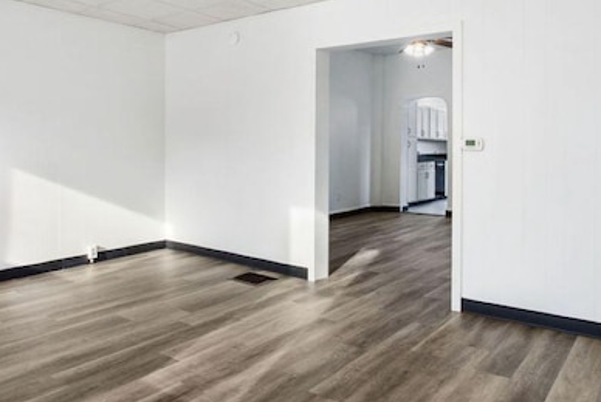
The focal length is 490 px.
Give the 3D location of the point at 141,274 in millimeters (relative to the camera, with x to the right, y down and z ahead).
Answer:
(-1719, 796, 5264)

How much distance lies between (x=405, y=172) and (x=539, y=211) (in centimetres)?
685

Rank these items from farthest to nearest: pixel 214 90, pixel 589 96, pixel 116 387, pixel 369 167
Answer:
pixel 369 167 → pixel 214 90 → pixel 589 96 → pixel 116 387

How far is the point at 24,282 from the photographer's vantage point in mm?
4945

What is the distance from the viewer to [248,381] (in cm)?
287

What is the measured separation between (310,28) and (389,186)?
611 centimetres

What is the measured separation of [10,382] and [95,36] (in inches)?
162

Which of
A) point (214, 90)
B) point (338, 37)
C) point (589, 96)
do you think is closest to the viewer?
point (589, 96)

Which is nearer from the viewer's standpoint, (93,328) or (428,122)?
(93,328)

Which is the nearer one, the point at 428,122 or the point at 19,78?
the point at 19,78

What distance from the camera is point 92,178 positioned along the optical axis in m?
5.68

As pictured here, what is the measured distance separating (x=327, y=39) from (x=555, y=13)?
6.65 ft

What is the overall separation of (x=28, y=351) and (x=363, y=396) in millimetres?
2239

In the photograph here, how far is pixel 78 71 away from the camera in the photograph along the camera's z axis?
547 centimetres

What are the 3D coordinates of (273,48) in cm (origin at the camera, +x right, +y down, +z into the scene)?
(-29, -165, 525)

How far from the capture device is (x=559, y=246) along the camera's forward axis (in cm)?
368

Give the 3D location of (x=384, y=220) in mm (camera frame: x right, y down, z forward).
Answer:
(1593, 364, 9217)

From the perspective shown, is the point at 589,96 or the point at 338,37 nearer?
the point at 589,96

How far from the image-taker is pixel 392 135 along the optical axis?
10479 millimetres

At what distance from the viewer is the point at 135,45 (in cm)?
603

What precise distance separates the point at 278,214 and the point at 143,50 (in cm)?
280

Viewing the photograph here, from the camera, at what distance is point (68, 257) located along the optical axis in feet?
18.1

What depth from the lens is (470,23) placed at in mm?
3974
